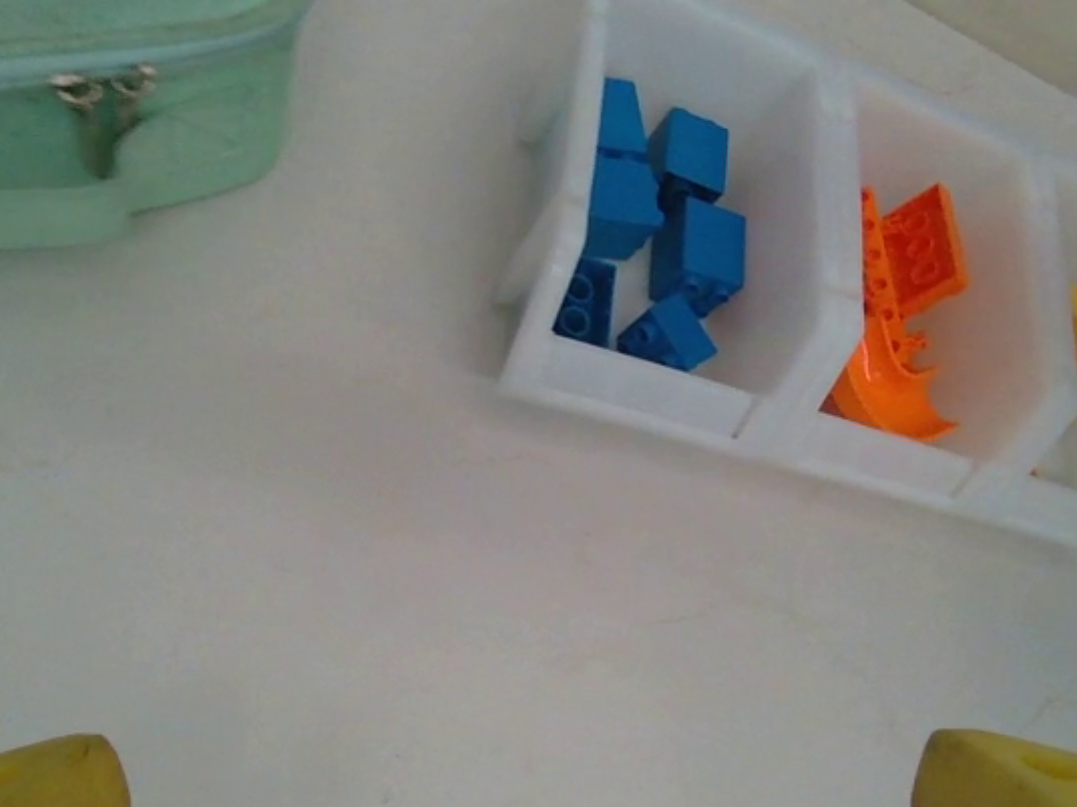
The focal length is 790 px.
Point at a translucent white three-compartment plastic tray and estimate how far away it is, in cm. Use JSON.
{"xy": [822, 125], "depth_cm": 33.8}
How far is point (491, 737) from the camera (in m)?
0.296
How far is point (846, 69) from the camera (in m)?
0.348
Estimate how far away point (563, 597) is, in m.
0.321
